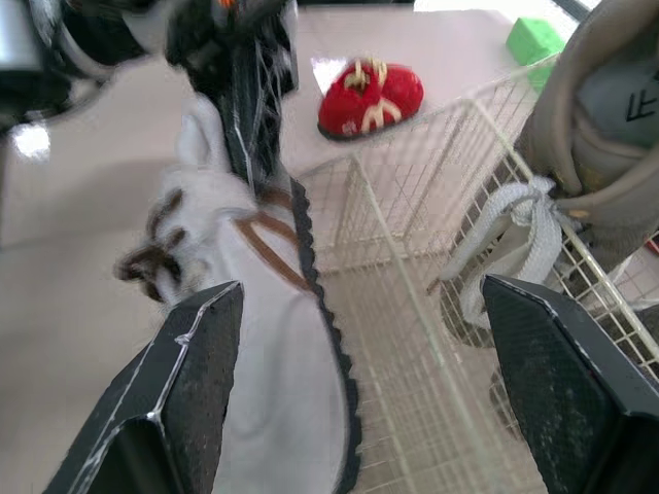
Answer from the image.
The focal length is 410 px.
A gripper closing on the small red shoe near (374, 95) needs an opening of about 3 inches.
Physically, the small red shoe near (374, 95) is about 5 inches in length.
